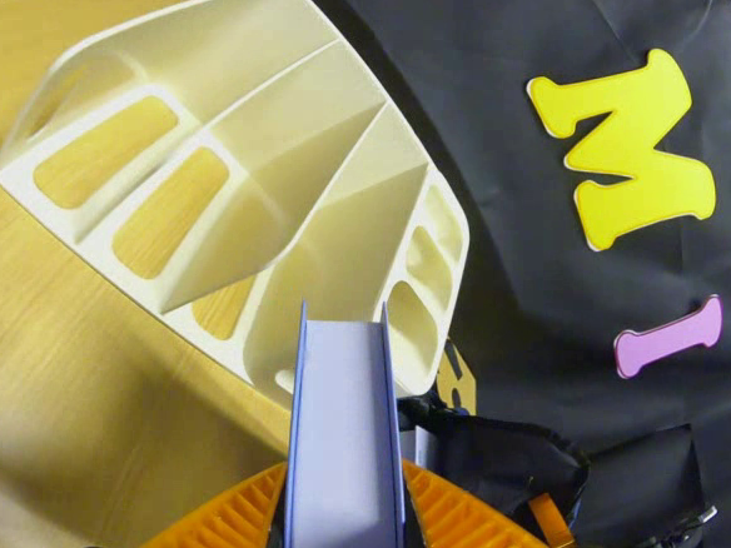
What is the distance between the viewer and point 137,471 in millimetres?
199

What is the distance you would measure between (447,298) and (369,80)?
23.1 centimetres

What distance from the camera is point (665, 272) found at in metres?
0.620

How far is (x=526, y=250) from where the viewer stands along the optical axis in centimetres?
65.9

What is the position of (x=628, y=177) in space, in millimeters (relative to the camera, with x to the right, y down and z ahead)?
(442, -194, 541)

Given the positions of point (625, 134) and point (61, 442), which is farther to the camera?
point (625, 134)

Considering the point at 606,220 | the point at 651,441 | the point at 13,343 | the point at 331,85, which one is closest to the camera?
the point at 13,343

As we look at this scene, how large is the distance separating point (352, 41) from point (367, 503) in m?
0.582

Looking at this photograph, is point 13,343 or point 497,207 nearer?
point 13,343

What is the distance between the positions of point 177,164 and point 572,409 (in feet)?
2.905

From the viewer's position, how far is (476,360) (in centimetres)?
85.1

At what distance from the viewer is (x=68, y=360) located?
0.191m

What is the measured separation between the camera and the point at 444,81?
0.502m

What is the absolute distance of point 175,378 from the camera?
0.257m

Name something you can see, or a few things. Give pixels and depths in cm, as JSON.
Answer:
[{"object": "cream bookshelf", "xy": [243, 163], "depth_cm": 38.3}, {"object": "thin book", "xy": [343, 413], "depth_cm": 13.1}]

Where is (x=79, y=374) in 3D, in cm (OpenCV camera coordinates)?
(-17.9, 6.8, 19.4)

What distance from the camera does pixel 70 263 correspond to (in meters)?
0.213

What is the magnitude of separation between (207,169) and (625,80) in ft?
2.010
